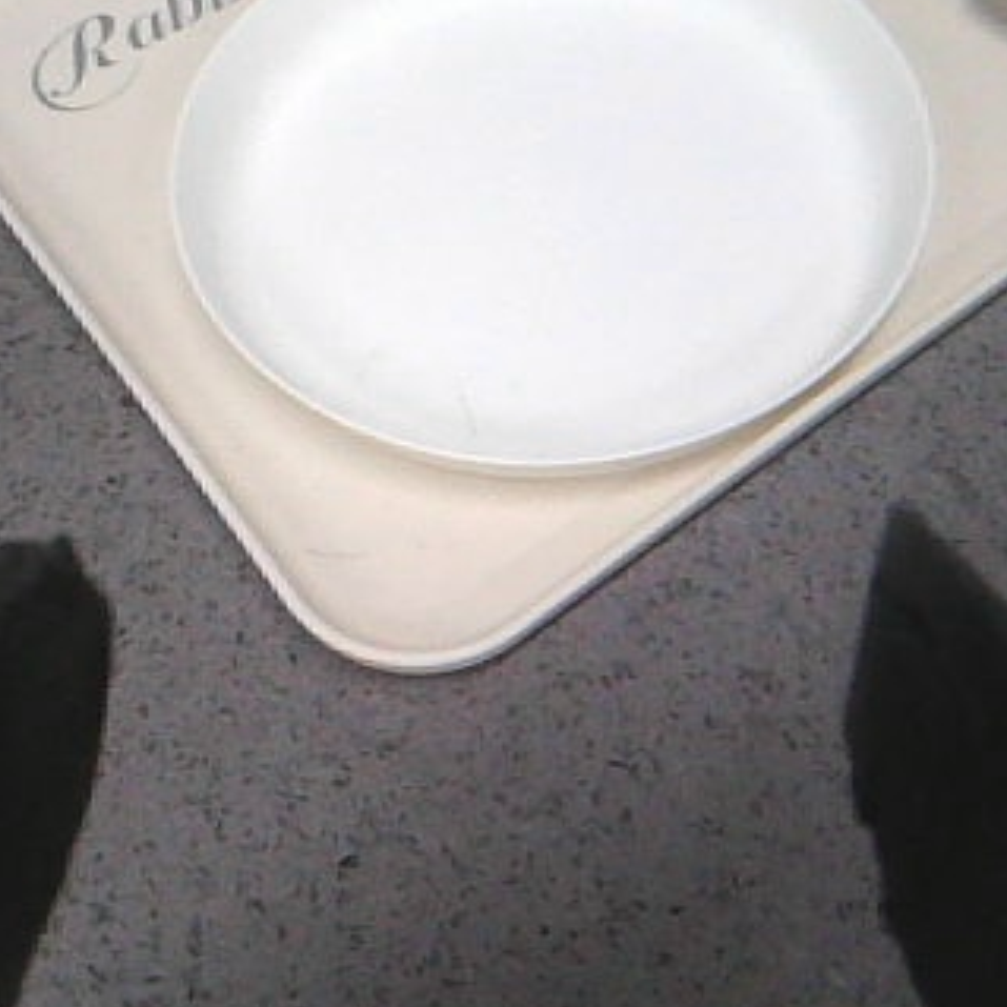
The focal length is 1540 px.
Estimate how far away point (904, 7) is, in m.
0.422
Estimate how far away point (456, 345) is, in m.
0.361
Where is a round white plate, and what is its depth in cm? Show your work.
Position in the image: (557, 175)
Endpoints: (175, 183), (929, 183)
Apparent size = 929 - 175 = 754 px
Physical size ≈ 18.1 cm
Distance from the camera = focal length × physical size / apparent size = 1540 × 18.1 / 754 = 37.0 cm
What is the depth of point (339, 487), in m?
0.343
